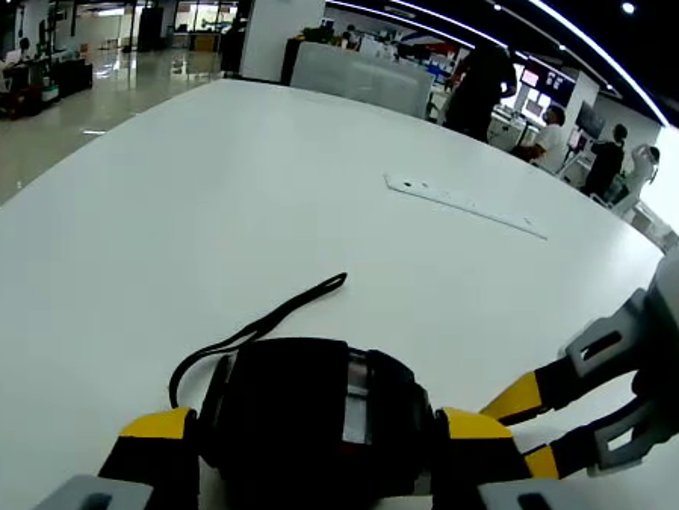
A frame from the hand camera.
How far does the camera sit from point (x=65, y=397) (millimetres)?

123 millimetres

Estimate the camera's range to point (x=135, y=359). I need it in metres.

0.161 metres

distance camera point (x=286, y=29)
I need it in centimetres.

413.9 centimetres

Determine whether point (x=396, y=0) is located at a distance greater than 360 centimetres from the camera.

yes

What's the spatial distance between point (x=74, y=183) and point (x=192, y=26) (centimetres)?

672.7 centimetres

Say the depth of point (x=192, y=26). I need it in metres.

4.649 metres

